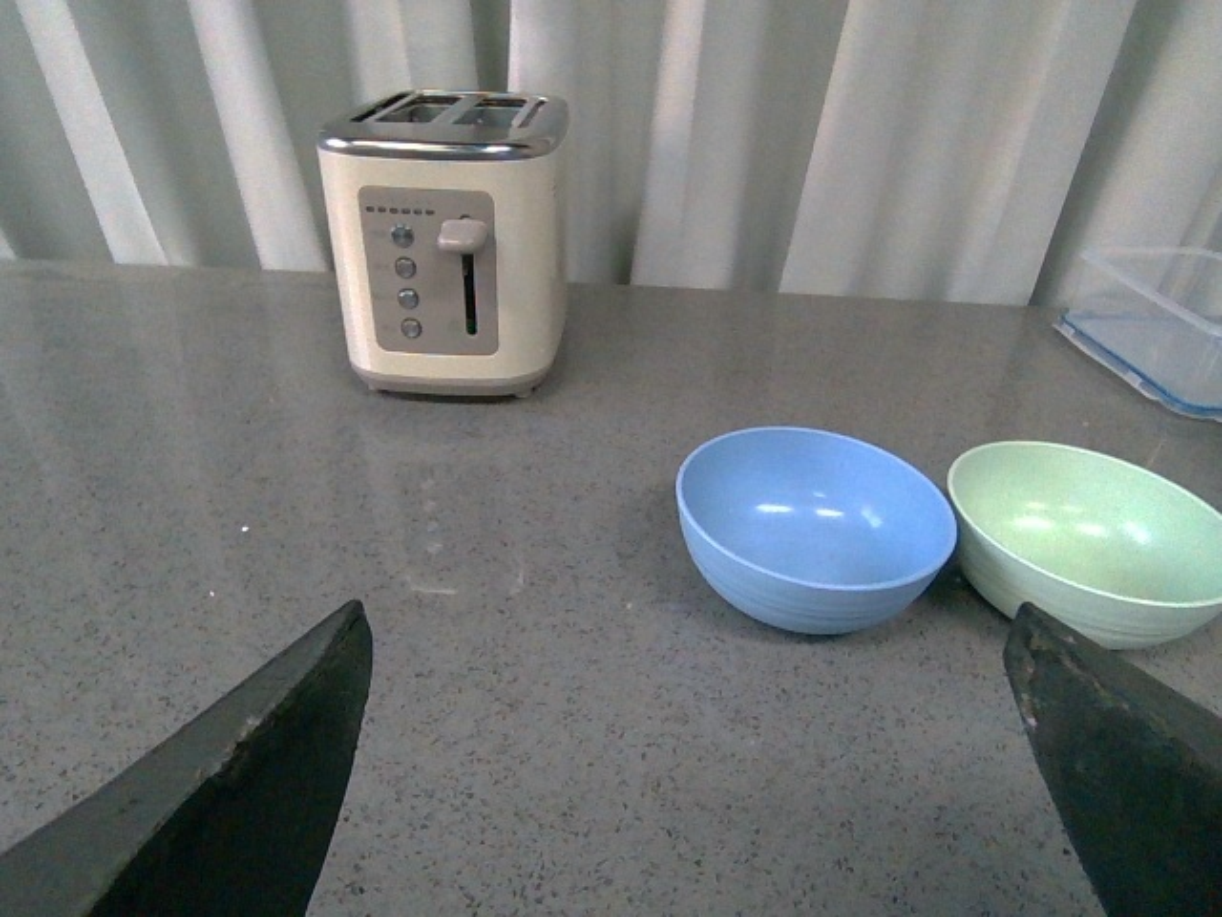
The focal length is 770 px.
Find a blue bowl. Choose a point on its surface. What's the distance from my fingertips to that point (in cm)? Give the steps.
Where the fingertips would meet: at (677, 630), depth ≈ 10.2 cm
Blue bowl: at (816, 526), depth ≈ 41.4 cm
Ahead = object depth - fingertip depth = 41.4 - 10.2 = 31.2 cm
Right of the fingertips ≈ 10.3 cm
Down from the fingertips ≈ 0.9 cm
Straight-line distance = √(ahead² + right² + down²) = √(31.2² + 10.3² + 0.9²) = 32.9 cm
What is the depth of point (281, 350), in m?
0.63
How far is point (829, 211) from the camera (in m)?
0.73
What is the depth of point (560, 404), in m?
0.56
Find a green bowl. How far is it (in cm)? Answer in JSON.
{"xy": [1087, 539], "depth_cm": 41.2}
